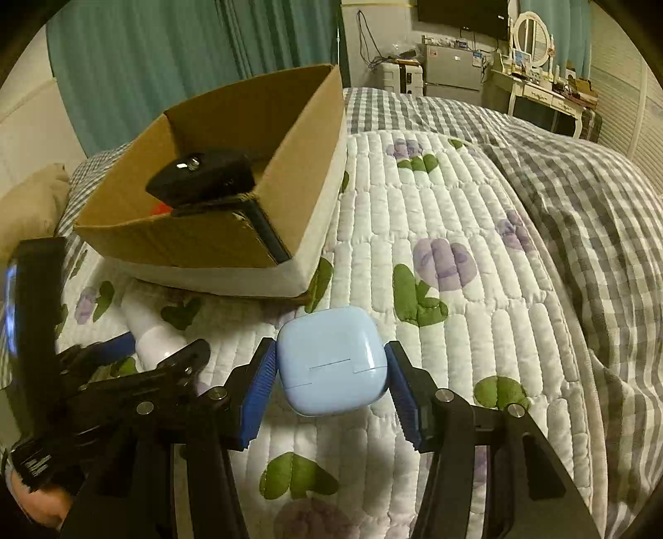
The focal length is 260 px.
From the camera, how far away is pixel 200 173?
0.071 meters

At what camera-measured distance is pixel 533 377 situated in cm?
9.7

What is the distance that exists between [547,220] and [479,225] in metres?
0.058

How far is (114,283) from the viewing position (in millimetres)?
198

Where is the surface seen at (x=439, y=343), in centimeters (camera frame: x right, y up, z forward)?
(5.9, -3.6, 13.0)

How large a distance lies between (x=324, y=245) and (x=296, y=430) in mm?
129

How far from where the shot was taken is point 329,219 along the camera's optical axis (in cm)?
17.8

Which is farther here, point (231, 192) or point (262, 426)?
point (262, 426)

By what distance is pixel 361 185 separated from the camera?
218 mm

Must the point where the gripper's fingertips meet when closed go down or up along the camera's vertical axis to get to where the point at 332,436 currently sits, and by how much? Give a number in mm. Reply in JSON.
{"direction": "down", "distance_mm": 48}

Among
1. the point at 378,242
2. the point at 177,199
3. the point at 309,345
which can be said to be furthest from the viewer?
the point at 378,242

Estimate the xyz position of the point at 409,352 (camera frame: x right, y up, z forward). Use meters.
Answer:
(0.043, -0.041, 0.133)

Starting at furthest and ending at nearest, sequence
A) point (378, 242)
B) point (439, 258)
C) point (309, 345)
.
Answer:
point (378, 242), point (439, 258), point (309, 345)

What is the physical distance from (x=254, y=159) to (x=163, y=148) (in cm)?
11.3

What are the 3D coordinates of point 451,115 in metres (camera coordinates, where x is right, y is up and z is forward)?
(0.177, 0.243, 0.293)

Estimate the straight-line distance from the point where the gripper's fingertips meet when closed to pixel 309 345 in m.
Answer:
0.028

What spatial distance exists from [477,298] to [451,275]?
0.023m

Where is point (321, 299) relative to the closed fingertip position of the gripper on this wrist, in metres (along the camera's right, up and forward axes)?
(-0.008, 0.023, 0.040)

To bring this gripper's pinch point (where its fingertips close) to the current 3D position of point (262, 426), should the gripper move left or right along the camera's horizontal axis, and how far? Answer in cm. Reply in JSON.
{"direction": "left", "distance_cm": 4.2}

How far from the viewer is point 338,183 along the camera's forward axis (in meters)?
0.191

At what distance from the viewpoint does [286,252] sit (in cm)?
12.0

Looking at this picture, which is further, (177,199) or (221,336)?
(221,336)

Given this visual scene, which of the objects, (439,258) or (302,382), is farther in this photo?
(439,258)

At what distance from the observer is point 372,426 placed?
0.117 metres

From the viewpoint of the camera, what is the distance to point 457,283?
5.71 inches

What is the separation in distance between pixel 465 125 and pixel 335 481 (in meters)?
0.399

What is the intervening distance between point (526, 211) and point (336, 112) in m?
0.165
